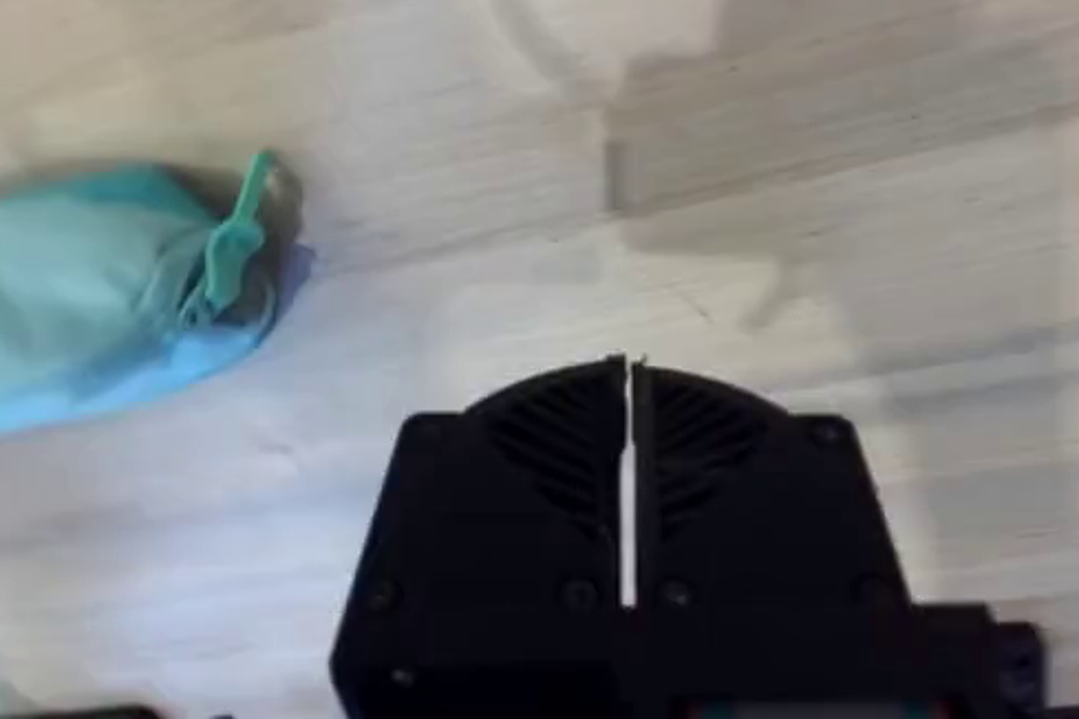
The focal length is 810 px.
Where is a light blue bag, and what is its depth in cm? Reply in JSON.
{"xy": [89, 292], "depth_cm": 25.2}
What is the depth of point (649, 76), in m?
0.27
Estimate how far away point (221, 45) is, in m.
0.27
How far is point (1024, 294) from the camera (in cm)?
29.5
